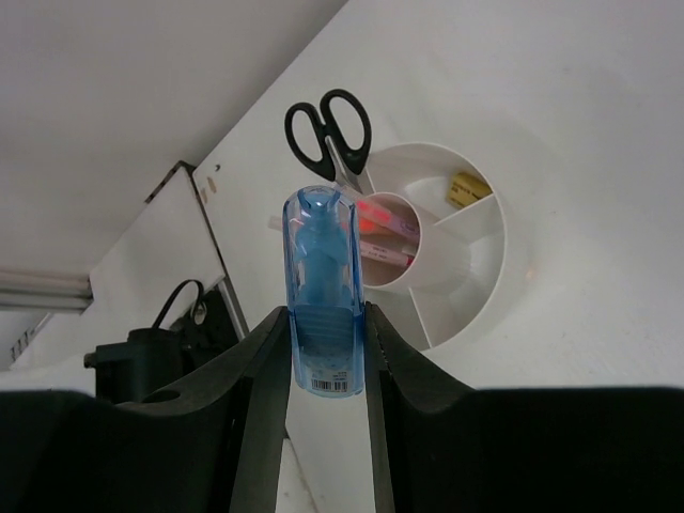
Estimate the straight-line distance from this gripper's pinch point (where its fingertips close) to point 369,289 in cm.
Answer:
12.4

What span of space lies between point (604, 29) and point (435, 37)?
0.471 ft

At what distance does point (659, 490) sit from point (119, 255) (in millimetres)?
730

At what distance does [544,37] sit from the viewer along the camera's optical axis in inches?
13.65

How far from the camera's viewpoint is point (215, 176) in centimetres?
55.8

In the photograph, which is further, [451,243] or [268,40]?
[268,40]

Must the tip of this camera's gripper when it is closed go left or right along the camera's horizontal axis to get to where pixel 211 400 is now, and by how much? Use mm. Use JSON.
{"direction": "left", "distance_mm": 16}

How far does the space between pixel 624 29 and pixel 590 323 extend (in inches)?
8.78

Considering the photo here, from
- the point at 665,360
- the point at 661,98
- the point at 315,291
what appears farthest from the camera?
the point at 661,98

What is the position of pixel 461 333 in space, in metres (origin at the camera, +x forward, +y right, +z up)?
(0.255, 0.071, -0.045)

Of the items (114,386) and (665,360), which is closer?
(665,360)

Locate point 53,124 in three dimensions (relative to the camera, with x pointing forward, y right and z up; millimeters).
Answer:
(474, -330, 153)

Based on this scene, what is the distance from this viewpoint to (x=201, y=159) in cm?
60.7

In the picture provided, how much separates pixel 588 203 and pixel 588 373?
0.124m

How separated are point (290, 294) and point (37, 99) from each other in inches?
18.72

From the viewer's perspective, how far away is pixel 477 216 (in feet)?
0.897

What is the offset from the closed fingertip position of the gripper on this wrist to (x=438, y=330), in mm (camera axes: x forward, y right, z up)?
(132, 68, -28)

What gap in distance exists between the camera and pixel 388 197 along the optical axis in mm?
272

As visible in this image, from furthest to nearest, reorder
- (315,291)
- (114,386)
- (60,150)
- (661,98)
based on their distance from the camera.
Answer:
(60,150)
(114,386)
(661,98)
(315,291)

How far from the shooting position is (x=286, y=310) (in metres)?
0.136

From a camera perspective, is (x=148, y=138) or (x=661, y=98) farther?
(x=148, y=138)

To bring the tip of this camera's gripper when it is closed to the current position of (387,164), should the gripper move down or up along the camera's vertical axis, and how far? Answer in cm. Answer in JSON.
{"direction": "up", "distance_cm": 9.1}

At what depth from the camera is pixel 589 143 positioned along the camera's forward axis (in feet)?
1.040

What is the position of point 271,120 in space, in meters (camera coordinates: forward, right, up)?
(0.513, -0.088, 0.169)

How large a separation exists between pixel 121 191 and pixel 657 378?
0.634 metres

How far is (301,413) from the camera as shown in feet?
1.395

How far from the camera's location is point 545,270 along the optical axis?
0.321 metres
